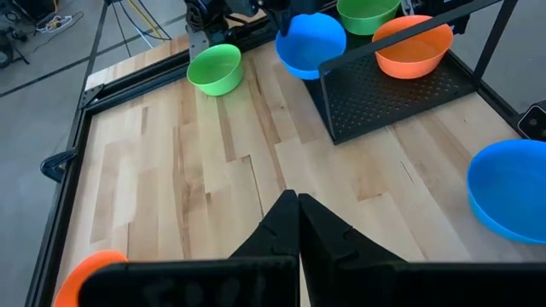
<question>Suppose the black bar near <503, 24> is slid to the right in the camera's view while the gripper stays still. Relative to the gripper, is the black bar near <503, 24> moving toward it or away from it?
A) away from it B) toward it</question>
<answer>A</answer>
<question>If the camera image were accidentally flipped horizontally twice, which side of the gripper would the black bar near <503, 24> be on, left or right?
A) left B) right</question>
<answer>B</answer>
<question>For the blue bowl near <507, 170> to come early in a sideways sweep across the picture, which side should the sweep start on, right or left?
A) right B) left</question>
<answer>A</answer>
